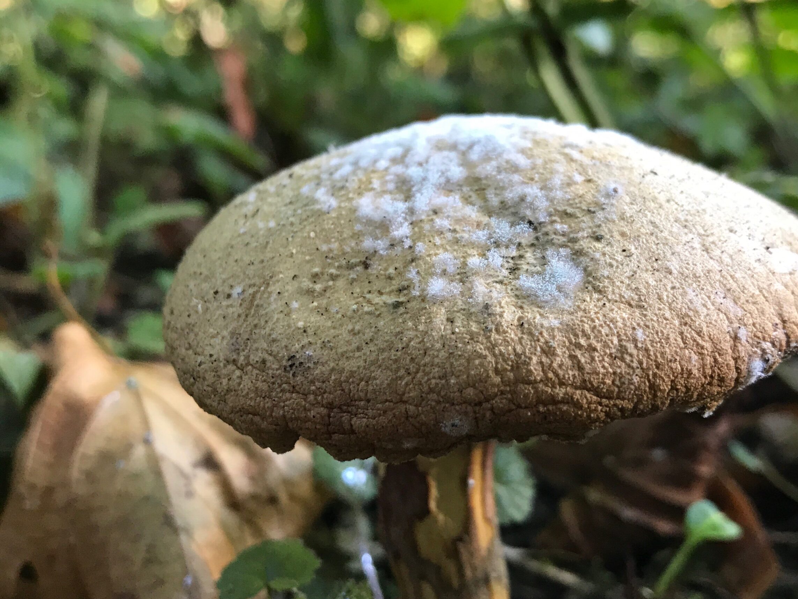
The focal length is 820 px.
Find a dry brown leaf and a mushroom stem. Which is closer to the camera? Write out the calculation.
Dry brown leaf: pixel (650, 494), depth ~ 13.1 cm
Mushroom stem: pixel (450, 567), depth ~ 10.1 cm
Depths: 10.1 < 13.1
Answer: mushroom stem
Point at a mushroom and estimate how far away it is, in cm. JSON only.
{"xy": [481, 325], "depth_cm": 7.4}
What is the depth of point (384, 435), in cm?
7.5
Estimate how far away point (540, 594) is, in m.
0.127
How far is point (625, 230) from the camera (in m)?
0.079
